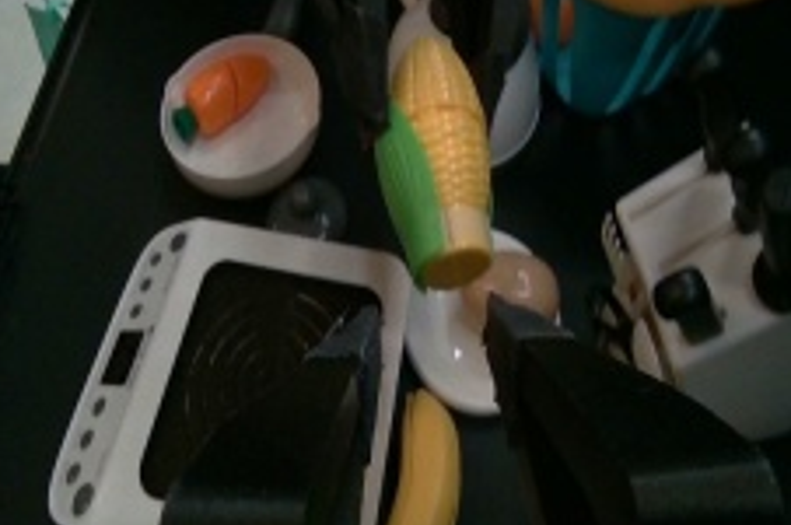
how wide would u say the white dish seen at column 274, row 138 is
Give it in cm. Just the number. 11.0
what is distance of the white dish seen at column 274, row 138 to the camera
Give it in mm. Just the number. 399
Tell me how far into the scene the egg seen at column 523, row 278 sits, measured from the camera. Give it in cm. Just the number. 32.0
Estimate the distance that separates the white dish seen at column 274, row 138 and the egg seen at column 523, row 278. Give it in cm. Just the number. 19.6
